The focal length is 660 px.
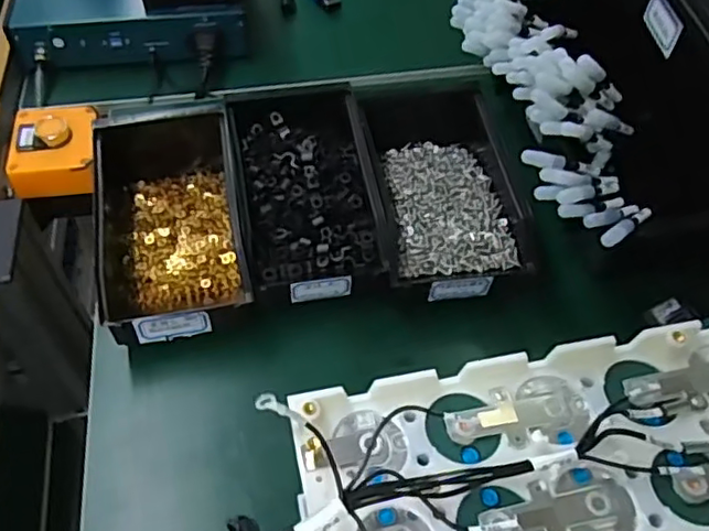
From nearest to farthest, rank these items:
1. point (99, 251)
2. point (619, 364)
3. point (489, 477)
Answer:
point (489, 477)
point (619, 364)
point (99, 251)

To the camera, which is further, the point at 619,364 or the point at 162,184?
the point at 162,184

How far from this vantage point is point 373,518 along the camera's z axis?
27.5 centimetres

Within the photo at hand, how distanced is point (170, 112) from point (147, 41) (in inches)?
3.17

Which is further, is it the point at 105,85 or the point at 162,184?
the point at 105,85

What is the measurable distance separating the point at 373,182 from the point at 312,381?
5.93 inches

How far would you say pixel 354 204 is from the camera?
0.498m

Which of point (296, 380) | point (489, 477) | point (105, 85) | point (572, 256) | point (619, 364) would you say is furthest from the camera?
point (105, 85)

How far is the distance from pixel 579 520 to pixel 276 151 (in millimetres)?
333

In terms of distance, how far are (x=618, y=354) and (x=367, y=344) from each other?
7.85 inches

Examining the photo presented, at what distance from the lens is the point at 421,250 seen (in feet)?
1.592

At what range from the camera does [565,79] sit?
17.53 inches

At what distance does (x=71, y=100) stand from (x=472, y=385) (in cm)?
51.1

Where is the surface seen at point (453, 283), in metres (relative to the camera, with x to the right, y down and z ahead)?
(0.069, 0.012, 0.472)

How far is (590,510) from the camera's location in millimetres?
277

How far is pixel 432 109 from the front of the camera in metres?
0.564

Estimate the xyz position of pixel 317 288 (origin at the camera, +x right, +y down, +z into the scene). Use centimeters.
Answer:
(-2.7, 1.6, 46.7)

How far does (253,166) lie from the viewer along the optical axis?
0.495 m

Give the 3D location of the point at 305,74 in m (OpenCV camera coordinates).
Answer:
(-0.050, -0.192, 0.656)

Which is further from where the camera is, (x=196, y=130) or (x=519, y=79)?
(x=196, y=130)

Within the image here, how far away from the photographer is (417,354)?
19.22 inches

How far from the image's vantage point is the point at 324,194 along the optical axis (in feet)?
1.646

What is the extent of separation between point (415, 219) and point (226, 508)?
0.796ft
